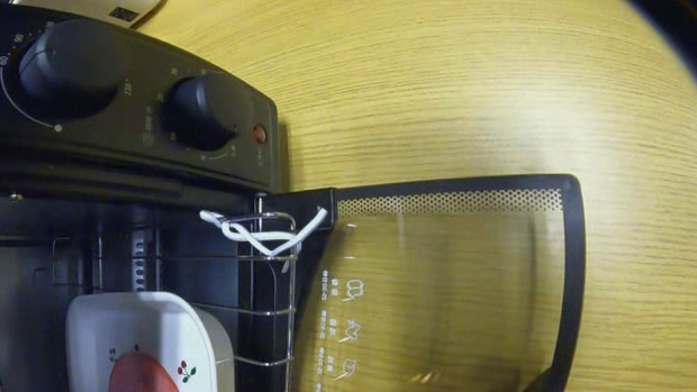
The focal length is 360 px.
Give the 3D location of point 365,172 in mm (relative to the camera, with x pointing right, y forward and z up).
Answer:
(10, 202, 15)

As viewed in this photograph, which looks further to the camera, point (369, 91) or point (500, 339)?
point (369, 91)

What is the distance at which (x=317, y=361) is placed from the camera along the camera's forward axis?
0.173 metres

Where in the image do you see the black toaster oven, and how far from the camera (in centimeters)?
[126,99], 11.7 centimeters

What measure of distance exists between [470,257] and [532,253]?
0.033 m

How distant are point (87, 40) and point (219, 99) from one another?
0.066 meters

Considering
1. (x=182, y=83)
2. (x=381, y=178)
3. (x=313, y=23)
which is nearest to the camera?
(x=182, y=83)

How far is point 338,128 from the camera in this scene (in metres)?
0.218

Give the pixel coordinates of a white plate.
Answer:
(146, 335)

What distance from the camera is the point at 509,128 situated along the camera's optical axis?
0.178 metres

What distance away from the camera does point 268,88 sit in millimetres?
251

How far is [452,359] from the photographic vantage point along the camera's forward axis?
15.2 centimetres

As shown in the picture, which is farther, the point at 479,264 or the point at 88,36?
the point at 479,264

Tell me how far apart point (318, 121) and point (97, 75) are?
143 millimetres

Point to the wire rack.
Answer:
(266,312)

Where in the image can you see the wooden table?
(450, 32)

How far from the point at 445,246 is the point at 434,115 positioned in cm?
8.2

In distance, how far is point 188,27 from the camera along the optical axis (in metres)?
0.326

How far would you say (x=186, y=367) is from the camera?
132 mm

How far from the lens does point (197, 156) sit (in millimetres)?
145

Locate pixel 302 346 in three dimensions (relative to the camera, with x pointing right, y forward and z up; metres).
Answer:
(-0.021, 0.179, -0.092)

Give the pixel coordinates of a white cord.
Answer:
[260, 230]
